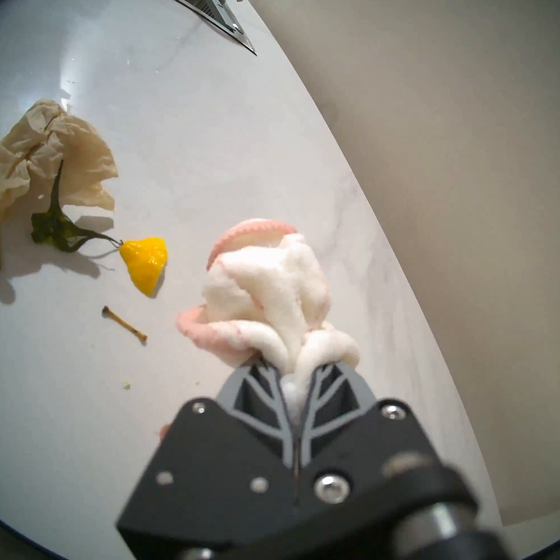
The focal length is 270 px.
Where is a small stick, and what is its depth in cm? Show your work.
Location: (124, 323)
Opposite edges: (102, 309), (146, 341)
Size in the image = sqrt((146 - 102)**2 + (341 - 309)**2) = 54 px
Real size ~ 2.8 cm
Depth = focal length * real size / size in the image = 270 * 2.8 / 54 = 14.0 cm
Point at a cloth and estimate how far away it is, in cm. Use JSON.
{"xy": [268, 298], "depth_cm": 9.7}
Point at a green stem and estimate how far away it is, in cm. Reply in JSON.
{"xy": [57, 231], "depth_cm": 12.1}
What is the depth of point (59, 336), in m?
0.11
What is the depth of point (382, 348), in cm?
38.2
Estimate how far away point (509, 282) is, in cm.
70.4
